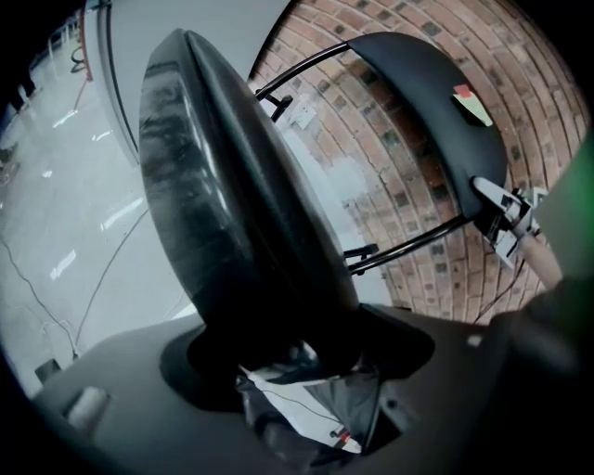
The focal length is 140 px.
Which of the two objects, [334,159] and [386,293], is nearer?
[334,159]

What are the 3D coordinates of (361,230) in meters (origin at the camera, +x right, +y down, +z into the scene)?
(0.226, -0.019, 0.491)

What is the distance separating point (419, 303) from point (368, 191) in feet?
1.633

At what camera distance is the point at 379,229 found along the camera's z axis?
0.439 meters

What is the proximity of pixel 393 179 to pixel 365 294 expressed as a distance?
54.4cm

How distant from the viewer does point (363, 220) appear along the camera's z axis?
0.467m

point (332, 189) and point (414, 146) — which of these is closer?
point (414, 146)

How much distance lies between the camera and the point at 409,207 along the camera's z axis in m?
0.336

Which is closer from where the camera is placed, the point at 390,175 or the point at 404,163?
the point at 404,163

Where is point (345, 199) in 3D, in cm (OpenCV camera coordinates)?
(16.2, -12.5, 47.4)

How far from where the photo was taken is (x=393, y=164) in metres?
0.312

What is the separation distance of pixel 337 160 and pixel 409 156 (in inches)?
8.53

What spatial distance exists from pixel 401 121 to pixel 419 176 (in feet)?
0.473

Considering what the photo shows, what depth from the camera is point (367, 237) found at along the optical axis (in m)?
0.488

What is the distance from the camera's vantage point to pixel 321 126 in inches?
15.13

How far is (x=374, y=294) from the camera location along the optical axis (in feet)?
1.946

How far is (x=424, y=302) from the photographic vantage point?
0.418 meters

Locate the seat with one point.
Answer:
(232,212)
